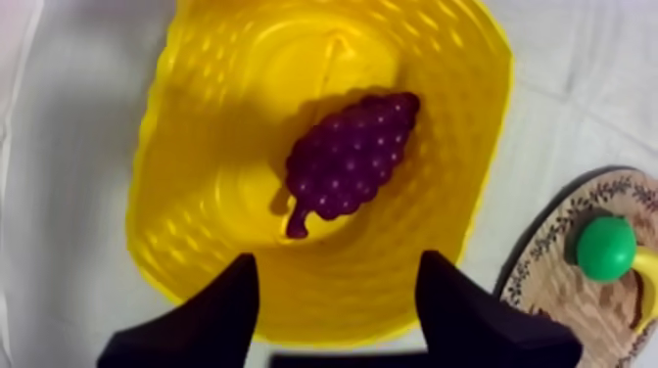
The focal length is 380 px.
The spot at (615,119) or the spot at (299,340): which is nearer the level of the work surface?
spot at (615,119)
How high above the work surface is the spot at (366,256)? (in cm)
4
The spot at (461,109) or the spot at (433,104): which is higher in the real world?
spot at (461,109)
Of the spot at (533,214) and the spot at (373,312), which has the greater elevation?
spot at (373,312)
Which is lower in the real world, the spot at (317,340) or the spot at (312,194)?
spot at (312,194)
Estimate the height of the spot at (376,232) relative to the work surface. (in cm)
2
